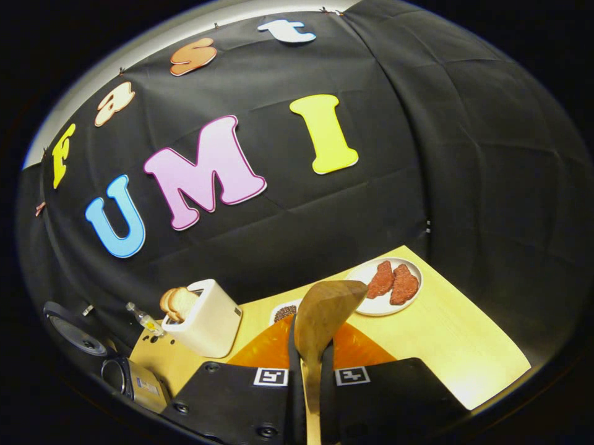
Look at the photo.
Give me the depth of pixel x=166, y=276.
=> Approximately 24.4 inches.
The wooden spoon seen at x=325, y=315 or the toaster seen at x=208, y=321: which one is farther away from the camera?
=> The toaster.
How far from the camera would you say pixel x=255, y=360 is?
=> Approximately 2.9 inches.
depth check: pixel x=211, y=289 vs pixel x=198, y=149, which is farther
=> Pixel x=198, y=149.
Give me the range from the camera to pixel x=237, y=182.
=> Approximately 22.9 inches.
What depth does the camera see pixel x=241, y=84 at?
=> Approximately 19.6 inches.
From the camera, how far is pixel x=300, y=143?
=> Approximately 22.9 inches.
